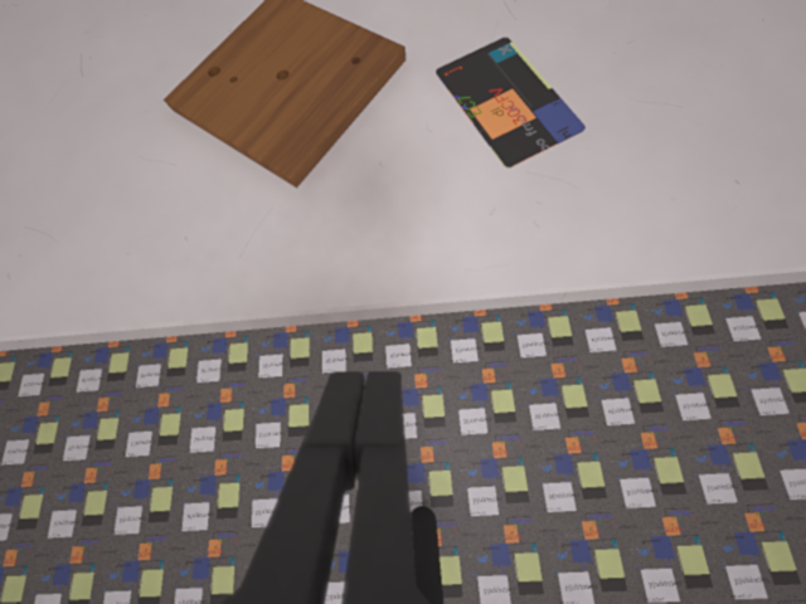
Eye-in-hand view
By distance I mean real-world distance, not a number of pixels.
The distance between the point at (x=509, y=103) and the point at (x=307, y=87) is 0.124 meters.
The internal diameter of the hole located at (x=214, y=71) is 0.008 meters.
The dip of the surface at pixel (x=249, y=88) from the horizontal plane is 0 degrees.
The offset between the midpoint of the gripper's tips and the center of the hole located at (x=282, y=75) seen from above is 0.201 meters.
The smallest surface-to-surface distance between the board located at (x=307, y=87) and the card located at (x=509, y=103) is 0.022 meters.
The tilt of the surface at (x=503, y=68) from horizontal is 0 degrees.
